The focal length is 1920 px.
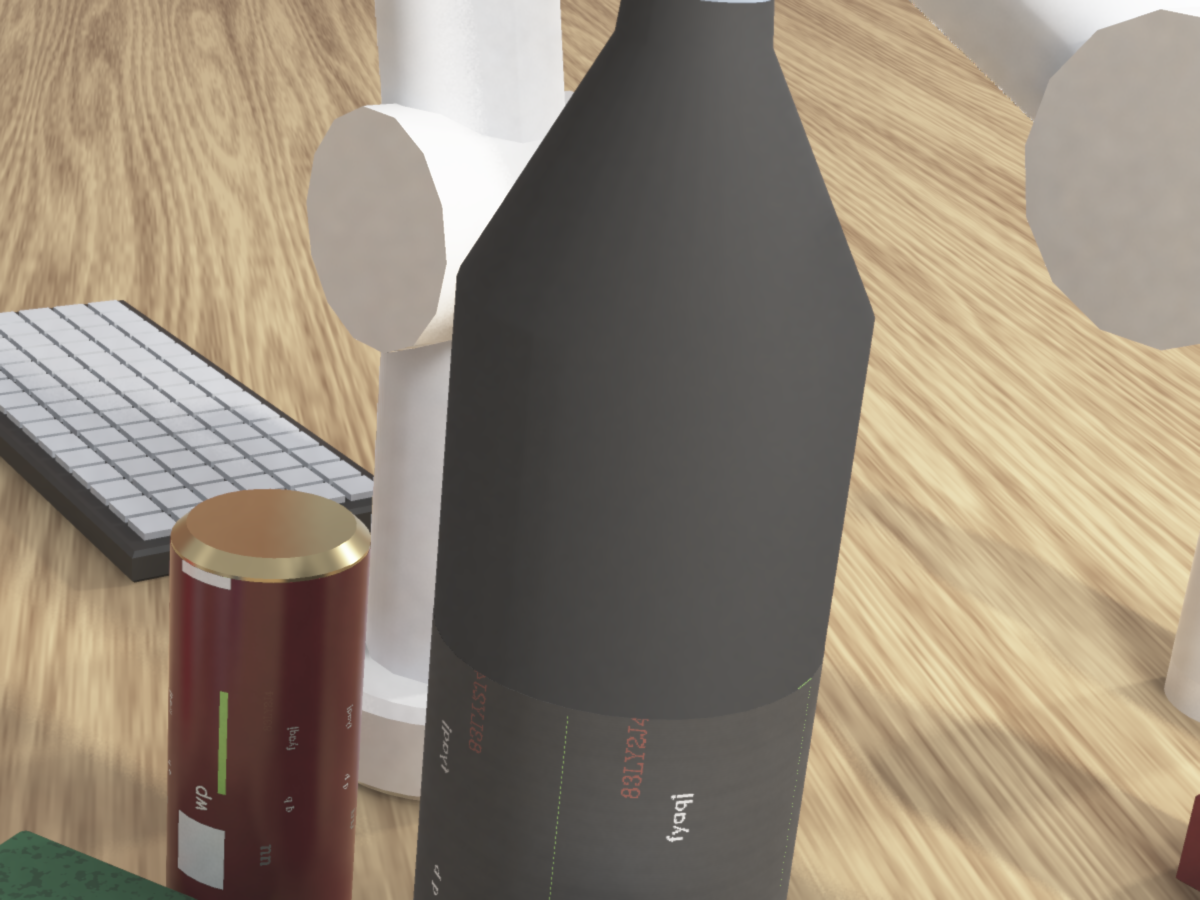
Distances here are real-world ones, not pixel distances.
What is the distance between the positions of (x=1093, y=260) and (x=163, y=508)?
0.47 meters

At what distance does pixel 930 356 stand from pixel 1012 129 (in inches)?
28.99

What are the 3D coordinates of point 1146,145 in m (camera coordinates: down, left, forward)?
(-0.068, -0.122, 0.428)

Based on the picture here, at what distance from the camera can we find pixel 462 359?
0.39 metres

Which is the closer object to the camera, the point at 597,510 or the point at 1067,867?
the point at 597,510

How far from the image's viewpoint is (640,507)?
1.227 feet

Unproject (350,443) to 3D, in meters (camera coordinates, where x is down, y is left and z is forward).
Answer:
(-0.003, 0.120, 0.926)

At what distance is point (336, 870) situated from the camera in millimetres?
538

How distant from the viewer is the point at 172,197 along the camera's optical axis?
1308 mm

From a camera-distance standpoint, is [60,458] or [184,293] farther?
[184,293]

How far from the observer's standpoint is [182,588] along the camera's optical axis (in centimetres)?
50.2

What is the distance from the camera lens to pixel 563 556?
38.2cm

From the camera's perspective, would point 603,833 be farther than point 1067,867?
No

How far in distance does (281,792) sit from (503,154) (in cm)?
19.9

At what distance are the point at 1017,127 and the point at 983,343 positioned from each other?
706mm

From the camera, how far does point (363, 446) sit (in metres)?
0.92

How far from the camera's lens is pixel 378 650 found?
2.135ft
